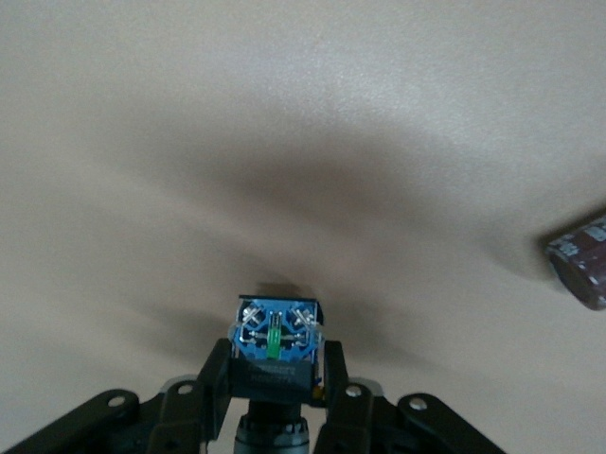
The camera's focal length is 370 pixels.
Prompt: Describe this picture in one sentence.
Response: A black gripper has a small blue and black part with a green piece between its fingers, above a pale, shadowed surface with a dark brown cylinder at the right edge.

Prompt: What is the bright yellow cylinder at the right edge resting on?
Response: The cylinder is dark brown, not yellow; it's on a pale surface.

Prompt: Along the viewing direction, how far away is the point at (372, 86)?
Response: 14.4 centimetres.

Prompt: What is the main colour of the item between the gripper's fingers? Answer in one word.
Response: Blue

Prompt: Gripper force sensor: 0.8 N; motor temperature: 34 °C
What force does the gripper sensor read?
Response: 0.8 N

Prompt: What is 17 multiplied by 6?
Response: 17 multiplied by 6 is 102.

